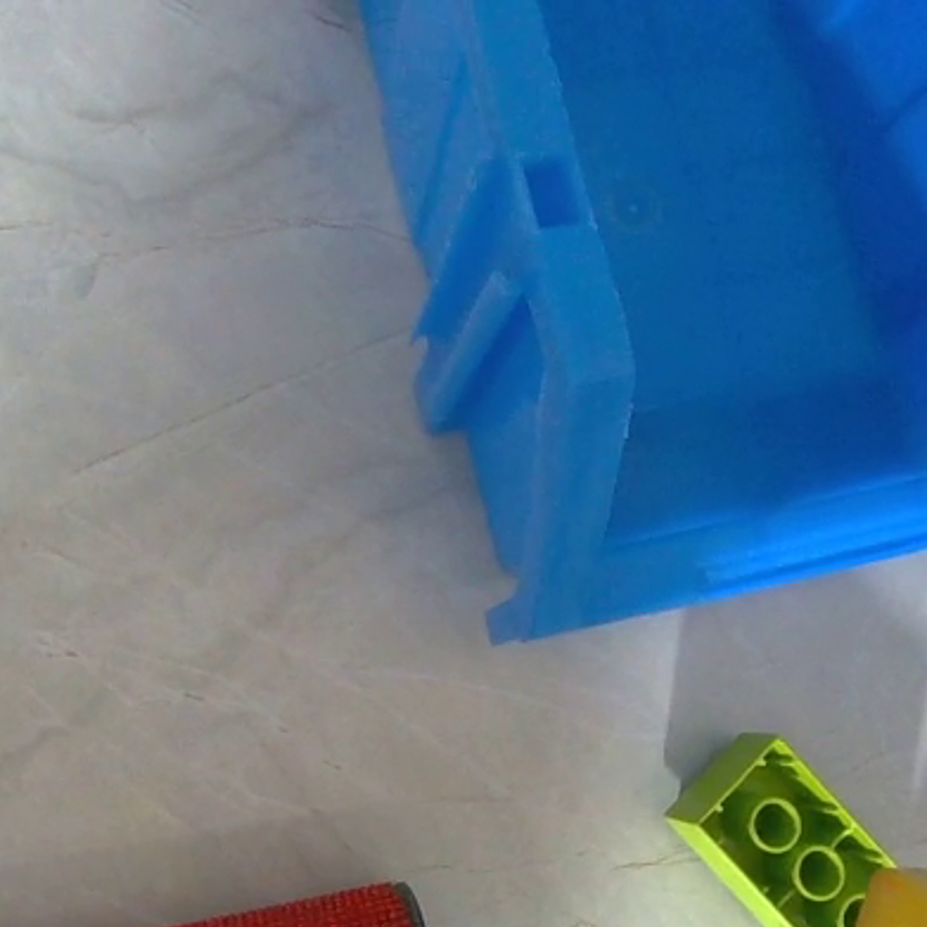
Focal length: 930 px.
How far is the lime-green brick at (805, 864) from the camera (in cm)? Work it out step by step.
True span ≈ 3.4 cm
Opposite edges: (755, 911), (855, 820)
Span in pixels = √((855 − 755)² + (911 − 820)²) = 135 px
Distance from the camera = focal length × true span / span in pixels = 930 × 3.4 / 135 = 23.4 cm
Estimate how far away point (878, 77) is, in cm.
24.7
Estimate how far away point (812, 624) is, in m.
0.258
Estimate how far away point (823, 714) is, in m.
0.254
